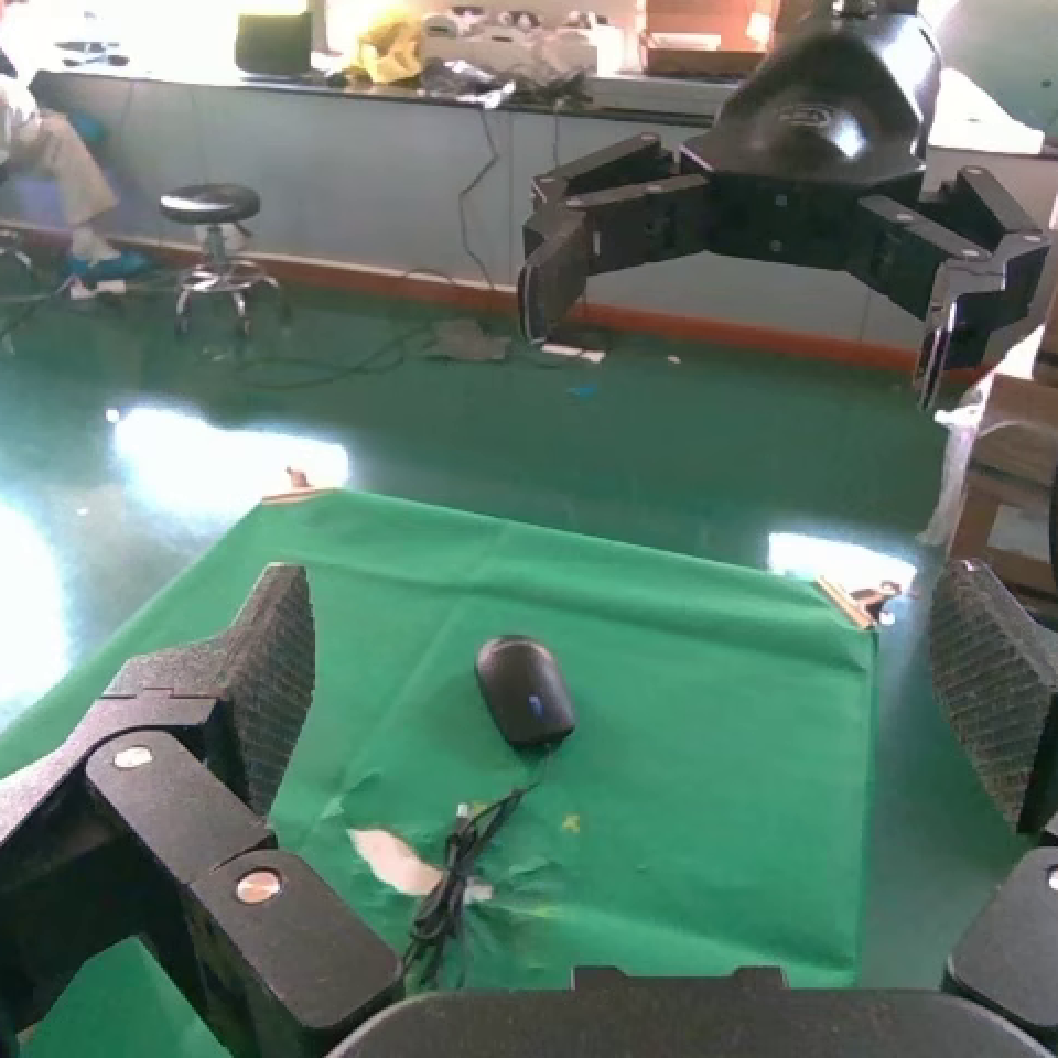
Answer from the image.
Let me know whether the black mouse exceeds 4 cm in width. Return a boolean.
true
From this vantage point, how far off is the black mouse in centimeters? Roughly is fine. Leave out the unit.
72
